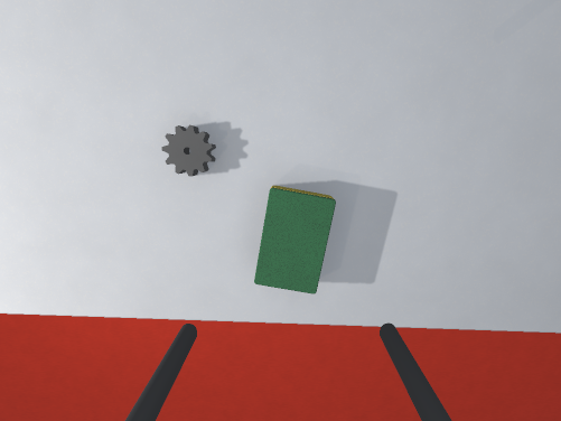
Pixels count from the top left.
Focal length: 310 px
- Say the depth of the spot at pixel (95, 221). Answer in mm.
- About 375 millimetres
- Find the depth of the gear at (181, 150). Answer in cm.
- About 33.9 centimetres
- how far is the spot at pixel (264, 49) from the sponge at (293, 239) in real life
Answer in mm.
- About 200 millimetres
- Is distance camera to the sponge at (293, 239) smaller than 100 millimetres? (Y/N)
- N
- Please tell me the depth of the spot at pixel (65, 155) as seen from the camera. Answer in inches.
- About 14.3 inches
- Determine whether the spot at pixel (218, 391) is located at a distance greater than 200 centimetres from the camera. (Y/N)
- N
